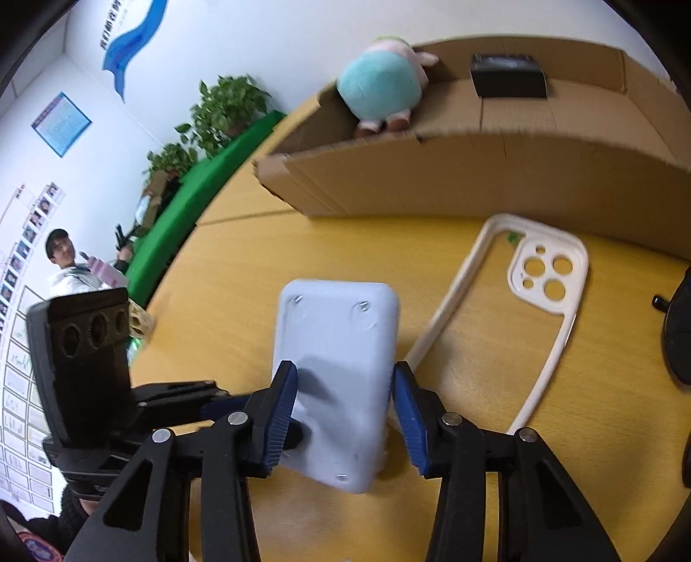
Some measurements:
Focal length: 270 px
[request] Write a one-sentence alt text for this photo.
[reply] A black gripper reaches around a pale object on a yellow wooden table, with a box and a person in the background.
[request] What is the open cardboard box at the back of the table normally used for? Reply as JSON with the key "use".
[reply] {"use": "holding, storing or shipping items"}
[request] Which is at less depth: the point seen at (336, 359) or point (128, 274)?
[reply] point seen at (336, 359)
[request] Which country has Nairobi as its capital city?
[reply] Kenya
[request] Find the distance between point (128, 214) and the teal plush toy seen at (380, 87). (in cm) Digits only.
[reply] 237.9
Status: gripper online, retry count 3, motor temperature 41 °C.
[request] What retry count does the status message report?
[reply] 3 retries
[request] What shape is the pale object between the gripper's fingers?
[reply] It is a rectangular block shape with rounded corners.
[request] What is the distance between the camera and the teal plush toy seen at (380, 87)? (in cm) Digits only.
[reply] 22.2
